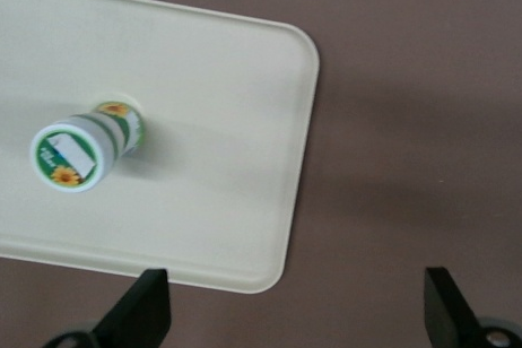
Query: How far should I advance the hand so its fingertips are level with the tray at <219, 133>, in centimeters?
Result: 24.9
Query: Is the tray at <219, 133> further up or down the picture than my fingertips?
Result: up
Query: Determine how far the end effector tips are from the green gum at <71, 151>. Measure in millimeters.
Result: 239
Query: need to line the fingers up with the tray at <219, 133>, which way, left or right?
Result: left
